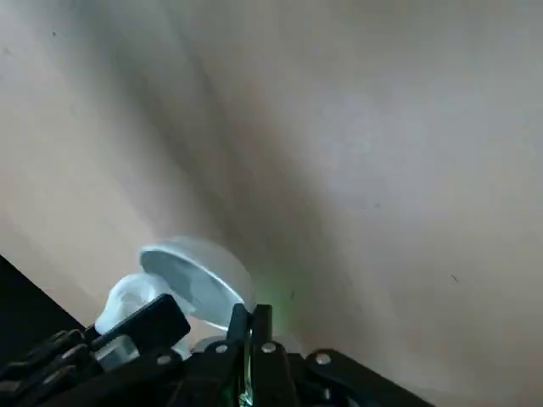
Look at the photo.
Point to the crucible.
(192, 277)
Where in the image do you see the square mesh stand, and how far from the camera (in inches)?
No square mesh stand in view, so I can't say.
Give me the direct distance from the spot at pixel (280, 229) to the spot at pixel (392, 260). Answer in inches.
Roughly 4.7in in a straight line.
If I'm looking through this camera, how far away is the spot at pixel (167, 201) in inches?
16.5in, roughly.
